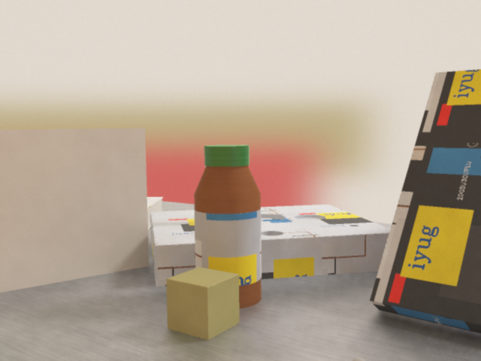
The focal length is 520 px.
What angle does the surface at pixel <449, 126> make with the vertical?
36°
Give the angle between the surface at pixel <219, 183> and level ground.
66°
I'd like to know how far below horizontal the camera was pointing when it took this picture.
6°
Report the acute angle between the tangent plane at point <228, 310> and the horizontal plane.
90°
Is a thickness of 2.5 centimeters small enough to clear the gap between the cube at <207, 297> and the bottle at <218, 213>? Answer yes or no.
no
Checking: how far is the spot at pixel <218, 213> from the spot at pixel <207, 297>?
6.2 centimeters
